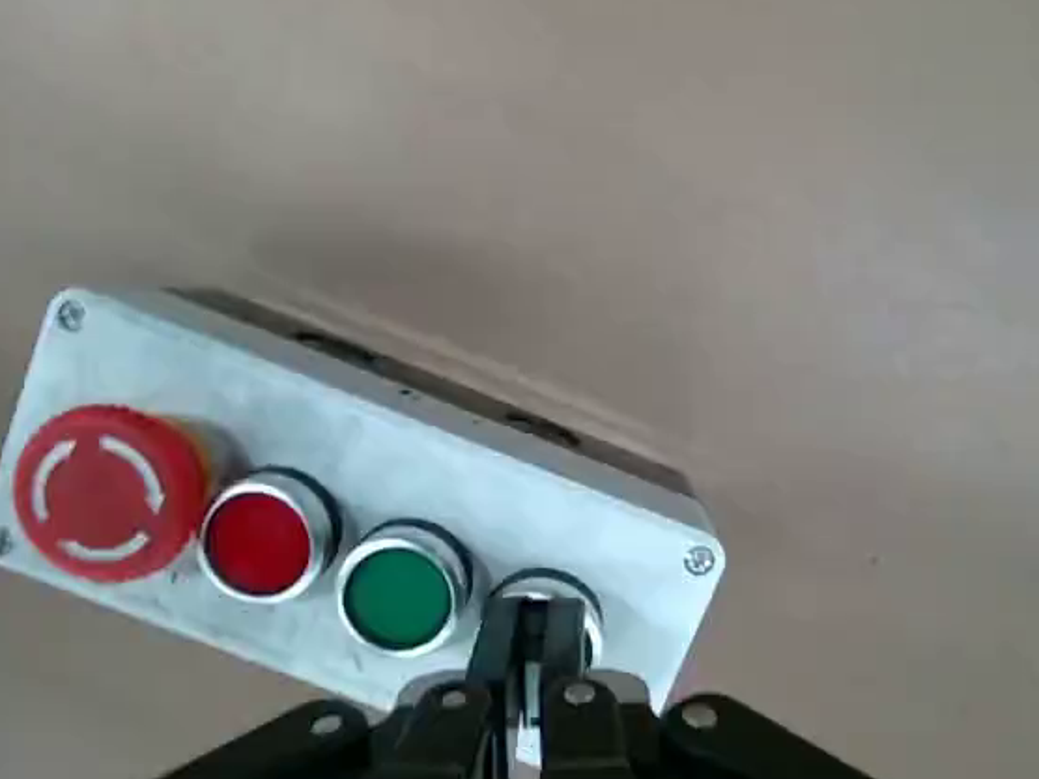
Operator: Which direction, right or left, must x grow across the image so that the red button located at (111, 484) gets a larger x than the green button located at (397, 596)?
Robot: left
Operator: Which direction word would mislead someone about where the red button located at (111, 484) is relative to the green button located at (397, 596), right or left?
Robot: right
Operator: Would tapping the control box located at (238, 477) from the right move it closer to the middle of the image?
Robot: no
